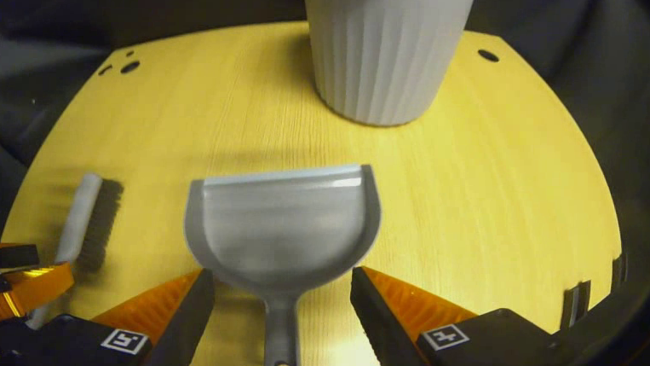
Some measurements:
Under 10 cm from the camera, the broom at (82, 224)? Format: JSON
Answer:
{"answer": false}
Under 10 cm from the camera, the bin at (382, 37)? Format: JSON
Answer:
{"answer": false}
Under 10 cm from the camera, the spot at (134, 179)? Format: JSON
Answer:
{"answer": false}
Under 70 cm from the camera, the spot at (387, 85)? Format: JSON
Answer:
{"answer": true}
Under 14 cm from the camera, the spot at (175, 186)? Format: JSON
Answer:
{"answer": false}
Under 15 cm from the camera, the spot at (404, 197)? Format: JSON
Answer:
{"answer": false}
